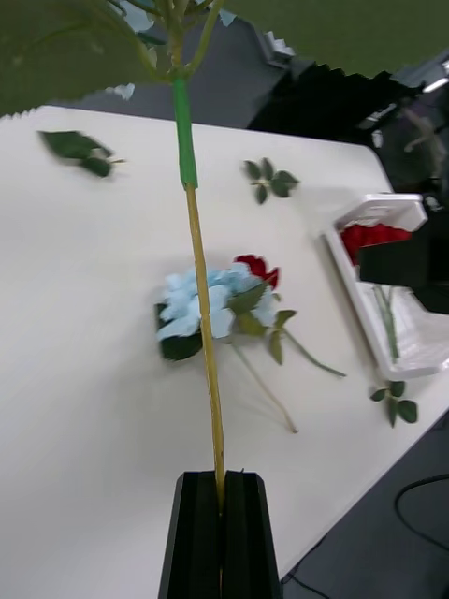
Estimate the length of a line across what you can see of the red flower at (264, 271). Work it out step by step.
Real span ~ 6.6 cm
Edge pixels: (243, 256), (278, 280)
Apparent span = sqrt((278 - 243)**2 + (280 - 256)**2) = 42 px
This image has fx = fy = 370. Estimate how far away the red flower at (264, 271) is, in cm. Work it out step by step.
Depth = focal length * real span / apparent span = 370 * 6.6 / 42 = 58.1 cm
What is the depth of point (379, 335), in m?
0.729
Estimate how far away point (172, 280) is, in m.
0.507
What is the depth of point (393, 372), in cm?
71.1
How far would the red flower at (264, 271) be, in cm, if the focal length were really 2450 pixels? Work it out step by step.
Depth = focal length * real span / apparent span = 2450 * 6.6 / 42 = 385.0 cm
